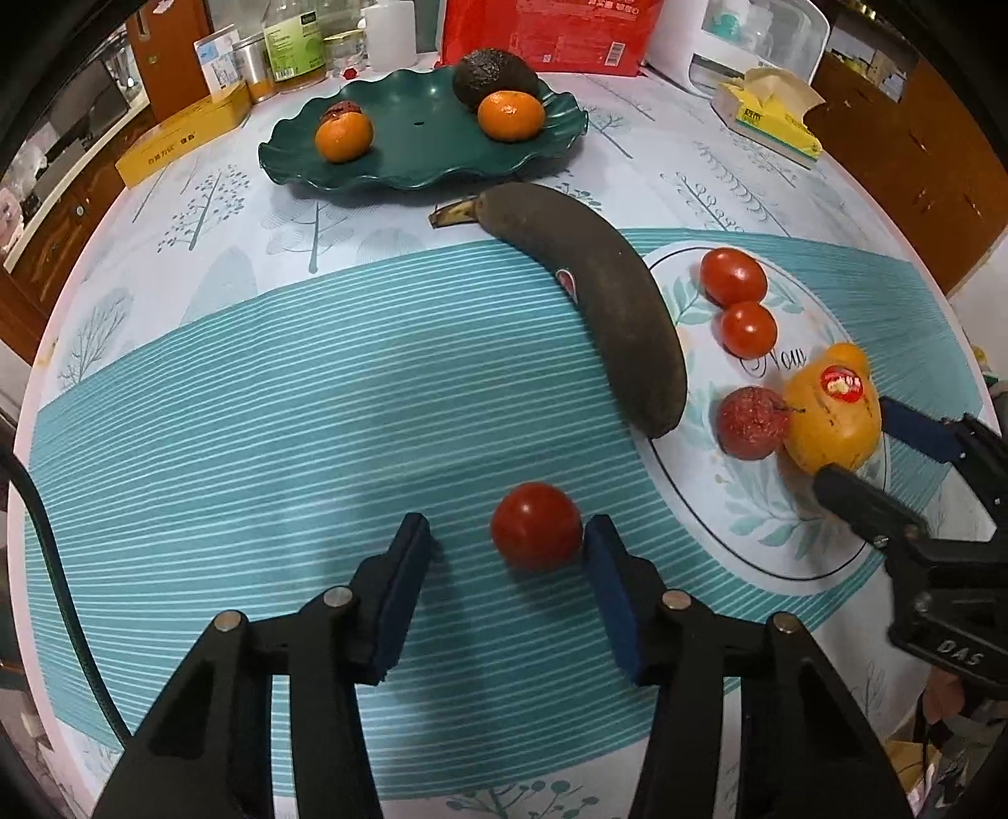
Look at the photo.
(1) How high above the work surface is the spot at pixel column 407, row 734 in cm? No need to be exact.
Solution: It's 0 centimeters up.
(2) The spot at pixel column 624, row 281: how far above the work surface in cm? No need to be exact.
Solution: It's 3 centimeters up.
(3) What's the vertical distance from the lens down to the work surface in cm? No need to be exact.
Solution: It's 13 centimeters up.
